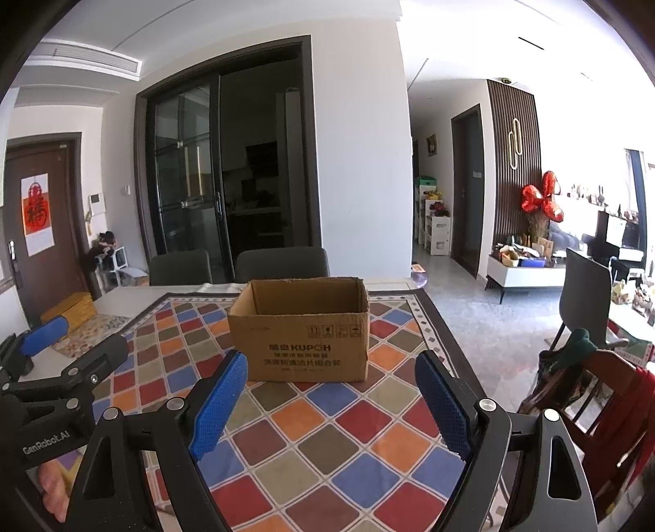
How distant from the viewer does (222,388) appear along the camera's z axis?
0.089m

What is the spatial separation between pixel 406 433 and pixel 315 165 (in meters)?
1.483

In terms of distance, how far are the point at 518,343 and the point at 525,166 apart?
5.918 ft

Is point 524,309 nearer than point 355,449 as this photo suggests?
No

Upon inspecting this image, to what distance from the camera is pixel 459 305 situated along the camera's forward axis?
2137mm

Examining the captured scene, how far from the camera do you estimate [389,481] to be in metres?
0.246

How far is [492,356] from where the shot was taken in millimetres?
1442

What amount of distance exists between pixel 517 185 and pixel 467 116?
1.173 m

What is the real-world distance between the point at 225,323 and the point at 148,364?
249 mm

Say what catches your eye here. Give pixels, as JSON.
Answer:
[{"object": "wooden chair", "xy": [607, 372]}]

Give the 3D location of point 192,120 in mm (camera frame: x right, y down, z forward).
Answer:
(-1074, -1243, 1436)

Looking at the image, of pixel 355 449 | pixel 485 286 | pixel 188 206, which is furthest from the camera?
pixel 485 286

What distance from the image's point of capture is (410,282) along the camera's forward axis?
858 millimetres

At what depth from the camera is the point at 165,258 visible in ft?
3.413

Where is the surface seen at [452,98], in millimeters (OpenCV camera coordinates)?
(1614, -2436, 2400)

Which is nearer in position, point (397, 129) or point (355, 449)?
point (355, 449)

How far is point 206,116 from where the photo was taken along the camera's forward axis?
4.675 feet

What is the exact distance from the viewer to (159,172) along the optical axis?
160.0 cm
